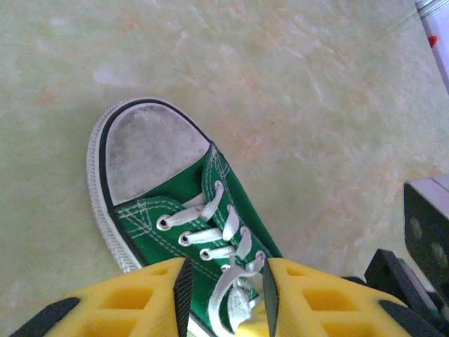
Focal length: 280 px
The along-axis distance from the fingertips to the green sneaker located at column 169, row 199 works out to two inches.
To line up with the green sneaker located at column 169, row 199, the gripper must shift left.
